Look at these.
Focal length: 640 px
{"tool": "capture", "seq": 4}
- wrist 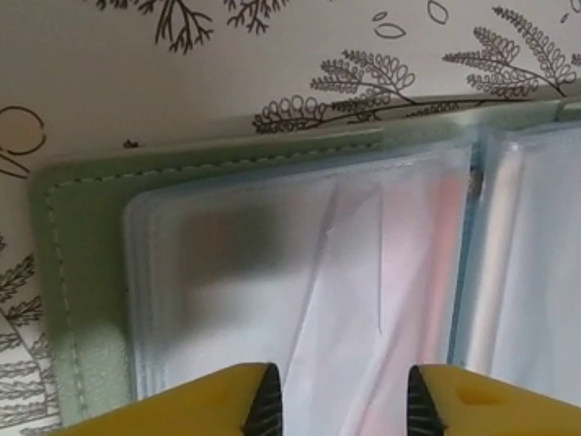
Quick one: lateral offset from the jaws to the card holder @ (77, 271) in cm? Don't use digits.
left by four centimetres
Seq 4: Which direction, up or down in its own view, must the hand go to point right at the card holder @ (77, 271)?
up
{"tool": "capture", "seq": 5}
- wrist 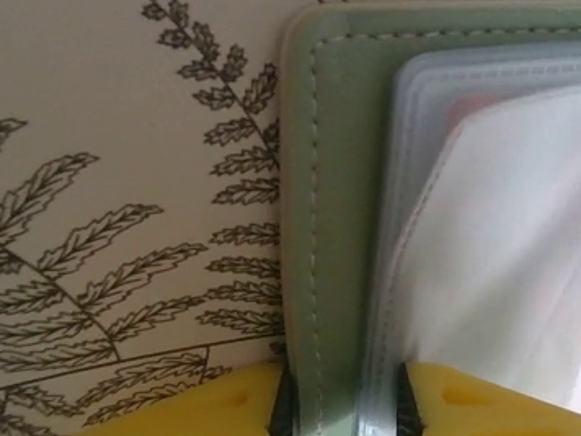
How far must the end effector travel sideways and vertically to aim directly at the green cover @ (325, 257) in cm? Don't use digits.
left by zero centimetres, up by two centimetres
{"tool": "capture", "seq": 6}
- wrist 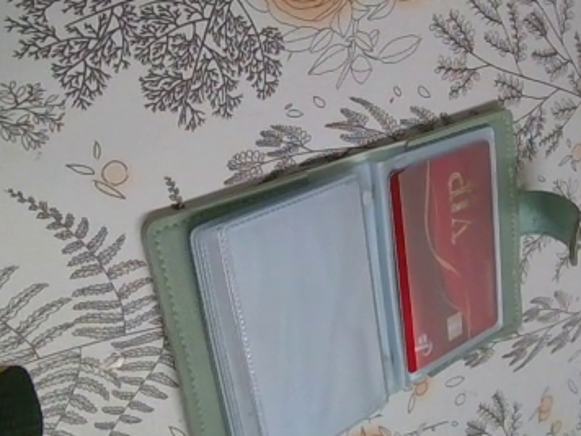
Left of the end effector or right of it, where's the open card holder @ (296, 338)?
left
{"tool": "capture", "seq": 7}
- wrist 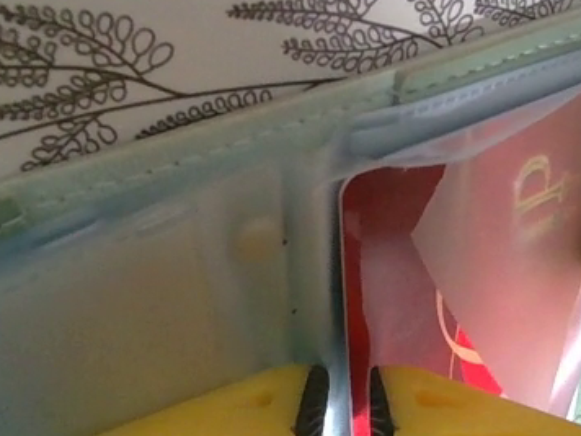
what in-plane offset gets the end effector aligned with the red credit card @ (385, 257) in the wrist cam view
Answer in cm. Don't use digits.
right by one centimetre, up by two centimetres
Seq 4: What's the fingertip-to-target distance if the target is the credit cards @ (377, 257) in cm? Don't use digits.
three centimetres
